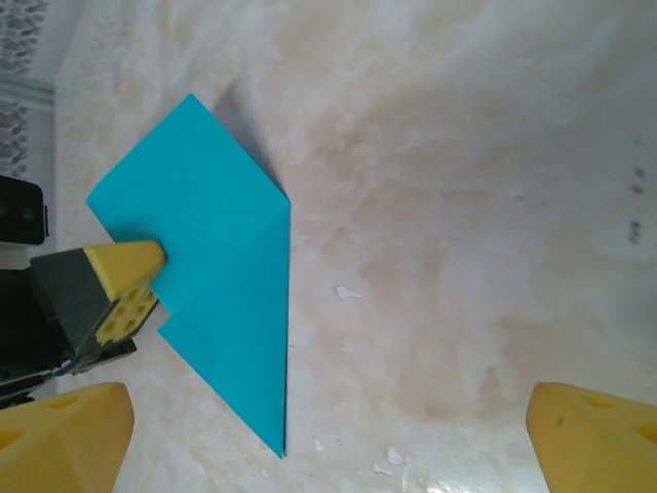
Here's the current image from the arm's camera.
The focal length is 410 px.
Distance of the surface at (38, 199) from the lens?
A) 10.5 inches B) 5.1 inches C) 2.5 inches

A

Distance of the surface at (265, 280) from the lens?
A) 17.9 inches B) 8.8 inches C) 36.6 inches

B

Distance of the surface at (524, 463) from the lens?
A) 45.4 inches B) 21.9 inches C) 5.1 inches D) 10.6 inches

C

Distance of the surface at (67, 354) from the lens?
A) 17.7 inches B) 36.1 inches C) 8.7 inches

C

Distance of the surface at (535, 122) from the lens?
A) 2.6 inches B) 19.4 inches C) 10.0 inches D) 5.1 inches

D

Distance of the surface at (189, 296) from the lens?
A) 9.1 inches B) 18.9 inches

A

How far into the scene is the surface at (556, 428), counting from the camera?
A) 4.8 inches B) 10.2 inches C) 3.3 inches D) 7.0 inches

C

